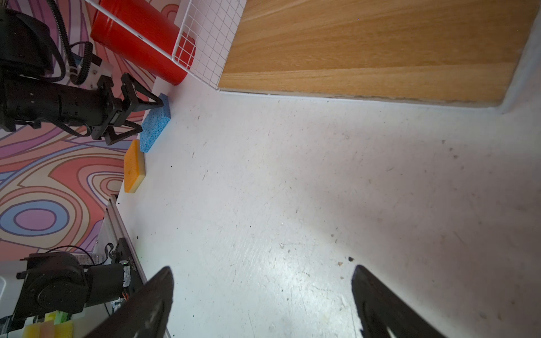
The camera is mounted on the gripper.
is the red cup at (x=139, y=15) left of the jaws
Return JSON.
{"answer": true}
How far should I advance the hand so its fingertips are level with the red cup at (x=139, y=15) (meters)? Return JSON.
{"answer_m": 0.343}
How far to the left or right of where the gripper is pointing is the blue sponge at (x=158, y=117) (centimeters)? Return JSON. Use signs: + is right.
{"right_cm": -21.8}
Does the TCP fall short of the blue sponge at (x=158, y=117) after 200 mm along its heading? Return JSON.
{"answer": true}
